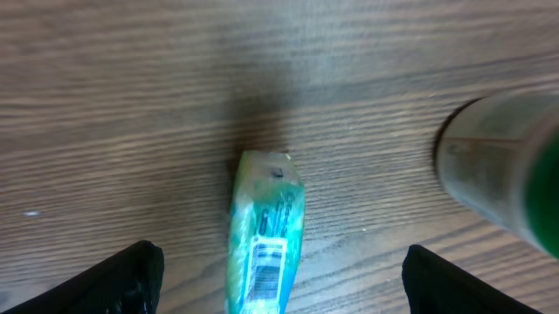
Prompt: What's the remaining forward stroke to the green-lidded jar seen at [498, 146]?
Response: Approx. 39 millimeters

Prompt: How should I move, left or right, to get my gripper in line with the green-lidded jar seen at [498, 146]?
Response: Right

Prompt: What is the distance between the camera and the mint-green packet seen at [268, 192]?
Response: Approx. 111 millimeters

Prompt: How far sideways must you move the gripper to be aligned with the mint-green packet seen at [268, 192]?
Response: Left 4 millimeters

